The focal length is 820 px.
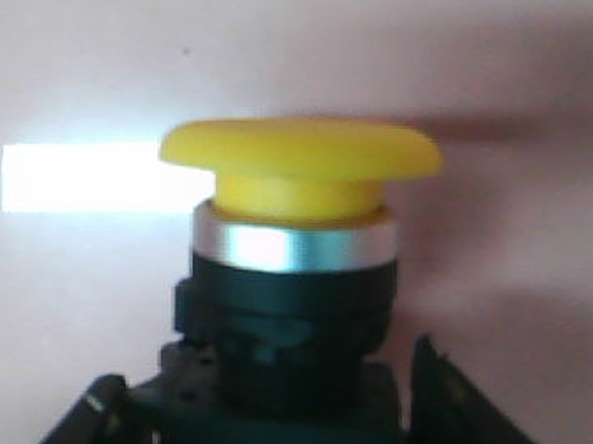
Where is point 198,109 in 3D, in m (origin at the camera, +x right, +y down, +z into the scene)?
(-0.020, -0.023, 0.166)

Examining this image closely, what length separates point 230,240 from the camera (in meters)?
0.105

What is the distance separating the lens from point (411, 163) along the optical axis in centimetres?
10.8

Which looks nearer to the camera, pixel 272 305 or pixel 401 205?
pixel 272 305

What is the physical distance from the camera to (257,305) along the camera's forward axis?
4.09 inches

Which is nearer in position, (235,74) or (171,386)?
(171,386)

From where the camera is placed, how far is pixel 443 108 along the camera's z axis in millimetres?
164

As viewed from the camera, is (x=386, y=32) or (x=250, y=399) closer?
(x=250, y=399)

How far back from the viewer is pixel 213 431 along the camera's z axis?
101mm

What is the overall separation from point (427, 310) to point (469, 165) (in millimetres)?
30

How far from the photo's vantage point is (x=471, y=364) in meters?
0.168

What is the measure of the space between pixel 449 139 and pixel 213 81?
0.049 meters

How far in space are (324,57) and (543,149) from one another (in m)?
0.047

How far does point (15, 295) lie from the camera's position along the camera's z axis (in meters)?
0.172

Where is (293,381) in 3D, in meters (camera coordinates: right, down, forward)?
(0.000, 0.020, 0.104)

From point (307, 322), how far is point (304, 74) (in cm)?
7.4

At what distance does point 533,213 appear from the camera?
0.541 ft

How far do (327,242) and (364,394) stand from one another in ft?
0.065

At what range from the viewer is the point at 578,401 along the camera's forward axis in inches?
6.63

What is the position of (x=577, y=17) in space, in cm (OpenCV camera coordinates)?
(5.4, -3.9, 16.1)
